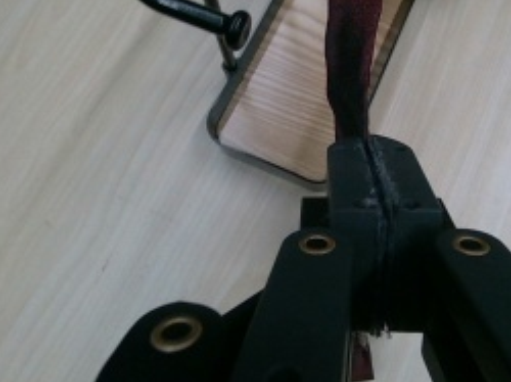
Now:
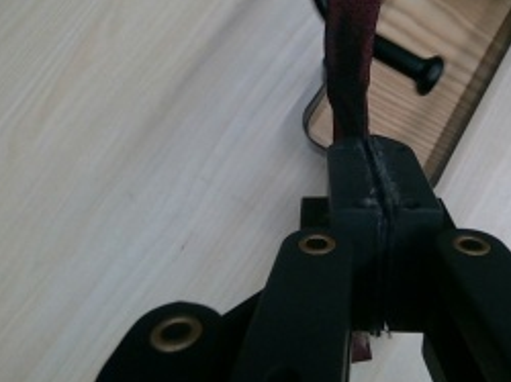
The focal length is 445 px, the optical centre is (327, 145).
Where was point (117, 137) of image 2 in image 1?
[30, 169]
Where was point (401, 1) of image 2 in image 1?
[299, 2]
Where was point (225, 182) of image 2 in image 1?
[142, 198]
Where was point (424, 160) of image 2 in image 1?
hidden
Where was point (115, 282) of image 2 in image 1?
[36, 314]
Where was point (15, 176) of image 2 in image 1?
out of view
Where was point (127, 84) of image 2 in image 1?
[38, 116]
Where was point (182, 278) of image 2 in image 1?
[106, 300]
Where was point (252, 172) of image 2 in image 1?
[168, 184]
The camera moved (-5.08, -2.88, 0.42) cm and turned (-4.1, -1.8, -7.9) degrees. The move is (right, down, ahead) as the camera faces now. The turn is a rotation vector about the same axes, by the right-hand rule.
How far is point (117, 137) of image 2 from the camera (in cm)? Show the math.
Match in image 1: (30, 169)
Lens distortion: small
Corrected for the turn = (30, 169) rotated by (4.1, 1.8, 7.9) degrees = (51, 98)
Parallax in x = 51 − 117 = -66 px
Pixels from centre = 51 − 327 = -276 px
Depth = (focal length × move right − pixels from centre × move ahead) / parallax = (445 × (-5.08) − (-276) × 0.42) / (-66) = (-2260.6 − (-115.92)) / (-66) = -2144.68 / (-66) = 32.5 cm
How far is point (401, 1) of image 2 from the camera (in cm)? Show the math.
Match in image 1: (299, 2)
Lens distortion: small
Corrected for the turn = (299, 2) rotated by (4.1, 1.8, 7.9) degrees = (335, -35)
Parallax in x = 335 − 401 = -66 px
Pixels from centre = 335 − 327 = 8 px
Depth = (focal length × move right − pixels from centre × move ahead) / parallax = (445 × (-5.08) − 8 × 0.42) / (-66) = (-2260.6 − 3.36) / (-66) = -2263.96 / (-66) = 34.3 cm
